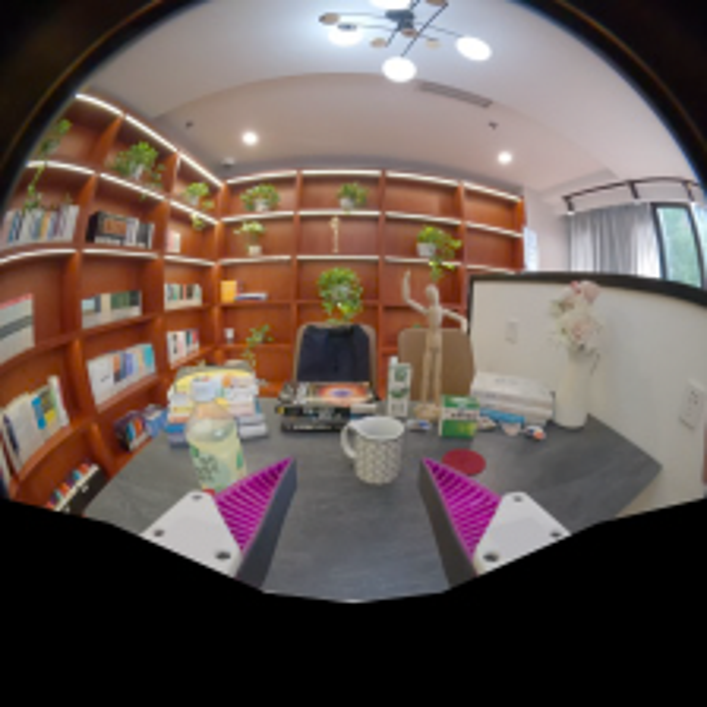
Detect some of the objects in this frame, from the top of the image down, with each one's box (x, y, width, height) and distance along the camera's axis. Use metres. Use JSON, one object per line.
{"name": "wooden bookshelf", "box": [0, 98, 524, 407], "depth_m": 2.424}
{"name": "green potted plant", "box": [240, 183, 41, 28], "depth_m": 2.226}
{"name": "green potted plant", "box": [338, 183, 31, 28], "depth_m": 2.258}
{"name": "green potted plant", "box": [183, 183, 32, 47], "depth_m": 1.823}
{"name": "green potted plant", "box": [234, 221, 31, 35], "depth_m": 2.325}
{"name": "green potted plant", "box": [417, 224, 44, 57], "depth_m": 2.337}
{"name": "green potted plant", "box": [316, 268, 47, 54], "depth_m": 2.413}
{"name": "wooden mannequin figure", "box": [401, 271, 66, 149], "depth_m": 0.674}
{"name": "book", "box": [221, 281, 16, 22], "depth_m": 2.510}
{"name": "chair", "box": [294, 322, 82, 69], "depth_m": 1.251}
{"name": "green potted plant", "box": [243, 325, 32, 47], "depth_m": 2.605}
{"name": "chair", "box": [398, 328, 79, 73], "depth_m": 1.302}
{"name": "white flower vase", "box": [552, 350, 45, 79], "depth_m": 0.529}
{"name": "book", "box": [470, 372, 82, 45], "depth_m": 0.631}
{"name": "green box", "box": [439, 395, 41, 44], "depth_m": 0.558}
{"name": "white patterned mug", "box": [341, 417, 63, 66], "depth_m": 0.409}
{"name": "red round coaster", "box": [442, 448, 44, 29], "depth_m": 0.469}

